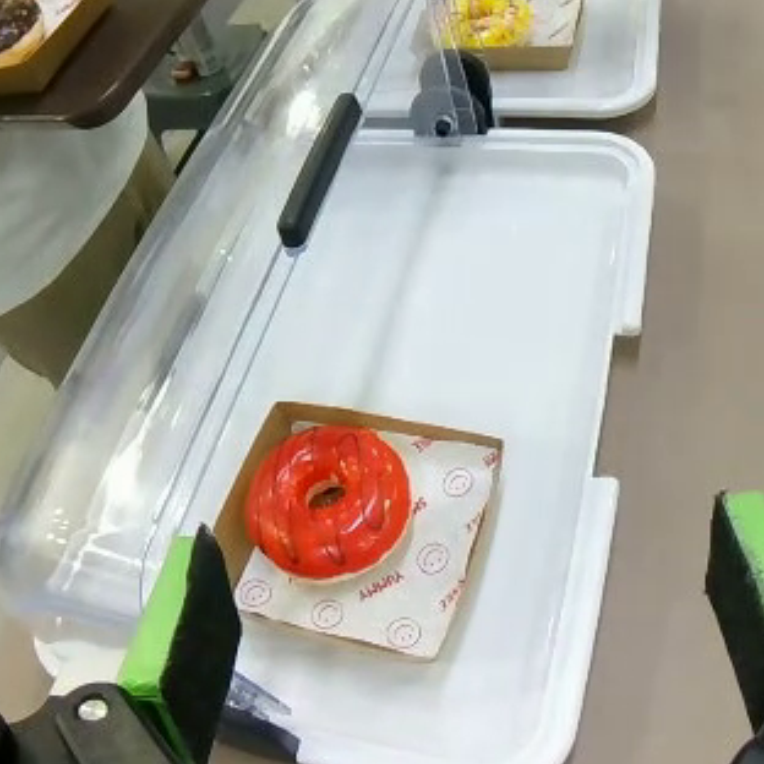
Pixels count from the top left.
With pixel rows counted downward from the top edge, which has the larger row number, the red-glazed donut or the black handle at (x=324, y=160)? The red-glazed donut
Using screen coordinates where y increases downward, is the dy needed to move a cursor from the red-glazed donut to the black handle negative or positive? Negative
